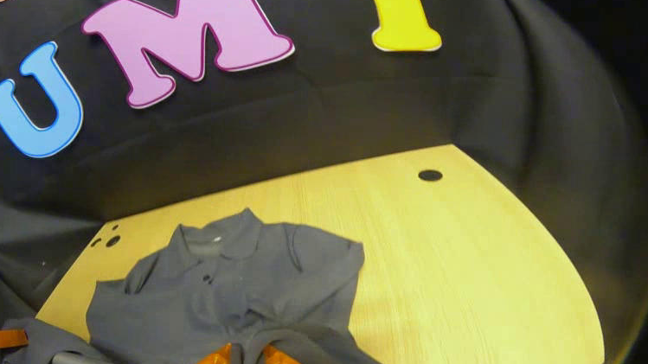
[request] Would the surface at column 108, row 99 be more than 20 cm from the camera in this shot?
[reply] Yep.
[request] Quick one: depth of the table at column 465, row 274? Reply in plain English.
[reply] Looks like 34 cm.
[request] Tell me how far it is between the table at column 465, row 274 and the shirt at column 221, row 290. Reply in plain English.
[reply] approx 37 cm
